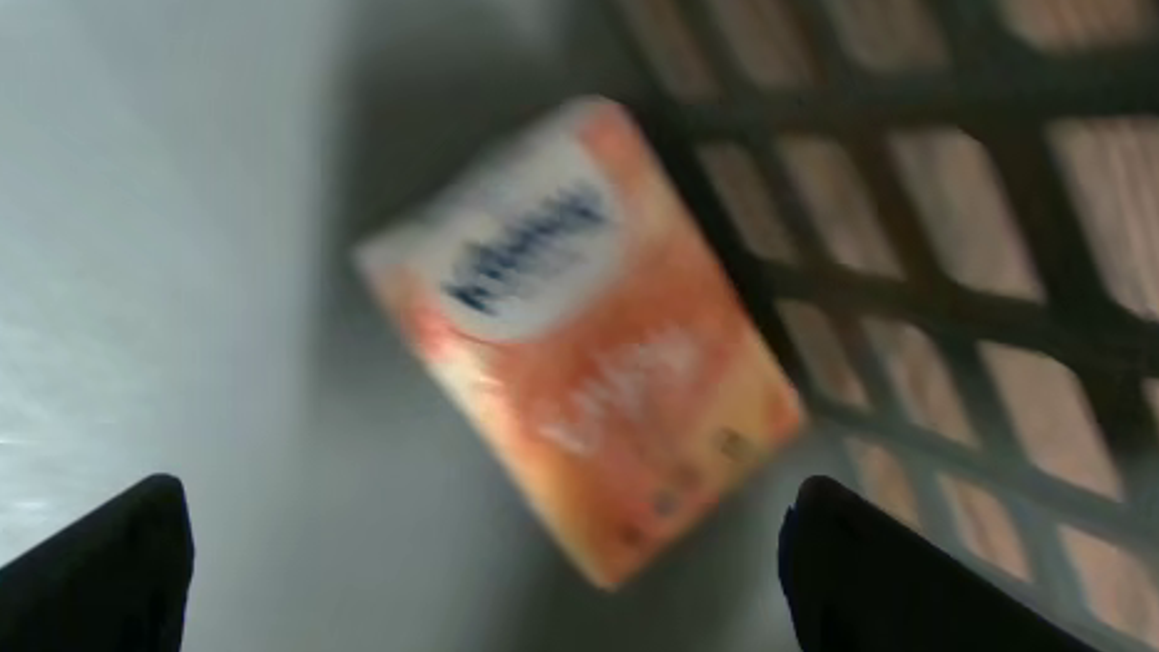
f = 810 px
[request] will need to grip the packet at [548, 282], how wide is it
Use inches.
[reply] Roughly 2.1 in.
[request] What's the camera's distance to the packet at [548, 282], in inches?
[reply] About 5.6 in from the camera.
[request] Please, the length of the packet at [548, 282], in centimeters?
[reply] My estimate is 7.9 cm.
